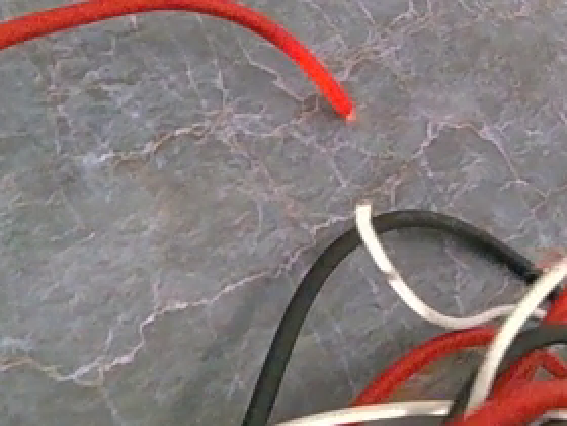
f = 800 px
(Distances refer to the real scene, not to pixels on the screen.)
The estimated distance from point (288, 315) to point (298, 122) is 36 mm.
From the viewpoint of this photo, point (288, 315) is 131 mm away.
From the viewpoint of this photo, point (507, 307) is 159 mm away.
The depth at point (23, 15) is 126 mm.
